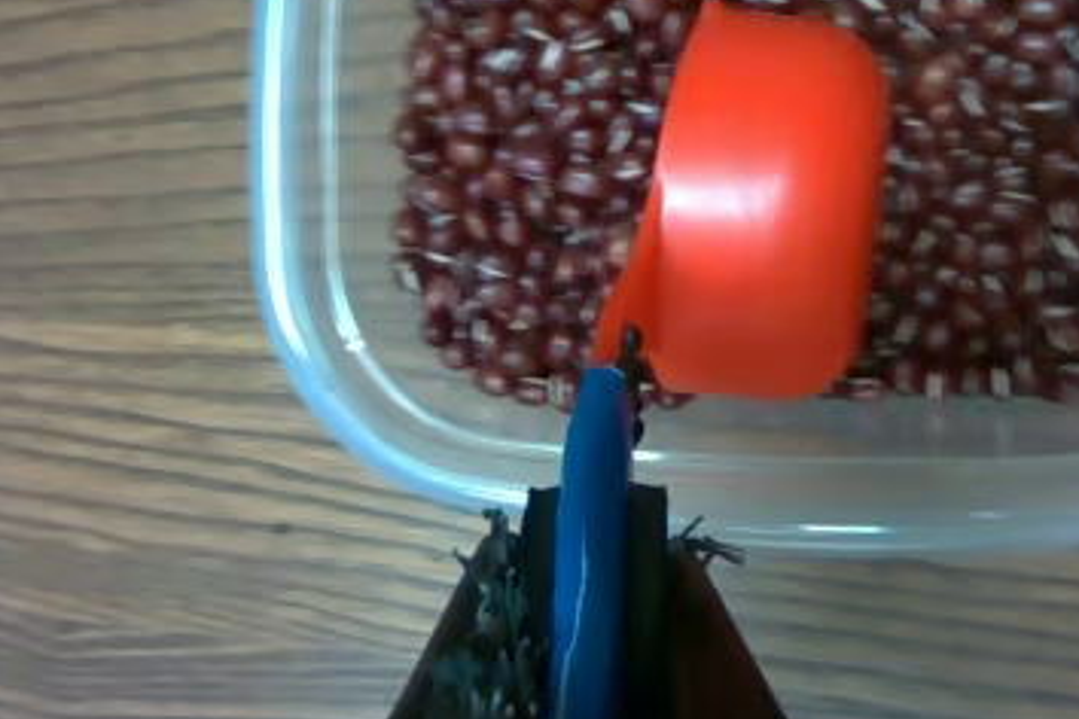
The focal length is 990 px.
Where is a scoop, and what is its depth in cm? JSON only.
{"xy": [739, 293], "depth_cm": 13.5}
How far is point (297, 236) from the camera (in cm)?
15.0
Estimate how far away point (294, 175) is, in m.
0.151
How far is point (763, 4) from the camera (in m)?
0.167
